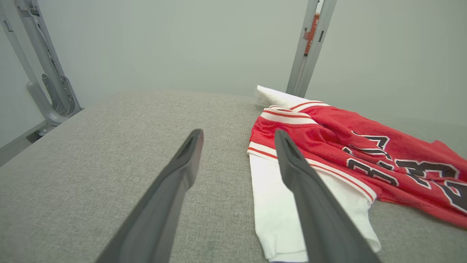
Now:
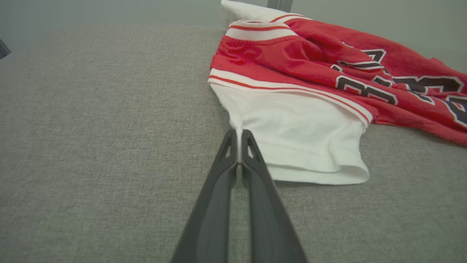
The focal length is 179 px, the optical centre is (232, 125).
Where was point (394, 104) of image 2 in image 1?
[396, 186]
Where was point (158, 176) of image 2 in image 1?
[209, 227]
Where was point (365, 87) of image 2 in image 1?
[371, 169]
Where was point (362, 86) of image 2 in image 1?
[368, 168]
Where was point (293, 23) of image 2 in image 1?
[313, 109]
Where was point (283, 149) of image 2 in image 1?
hidden
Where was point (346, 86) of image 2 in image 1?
[355, 167]
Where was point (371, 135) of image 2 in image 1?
[376, 211]
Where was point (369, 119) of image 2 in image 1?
[373, 197]
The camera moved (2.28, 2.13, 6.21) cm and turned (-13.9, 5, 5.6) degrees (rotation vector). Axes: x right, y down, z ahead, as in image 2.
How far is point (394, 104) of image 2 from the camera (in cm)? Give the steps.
In image 1: (396, 186)
Lens distortion: too large to triangulate
Depth: about 16.7 cm
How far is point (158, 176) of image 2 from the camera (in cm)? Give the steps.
In image 1: (209, 227)
Lens distortion: small
With the camera's turn undone = (209, 227) rotated by (13.9, -5, -5.6) degrees = (203, 179)
Disparity in x = 203 - 158 = 45 px
Pixels from centre = 203 - 232 = -29 px
Depth = (focal length * move right - pixels from centre * move ahead) / disparity = (179 * 2.28 - (-29) * 6.21) / 45 = (408.12 - (-180.09)) / 45 = 588.21 / 45 = 13.1 cm
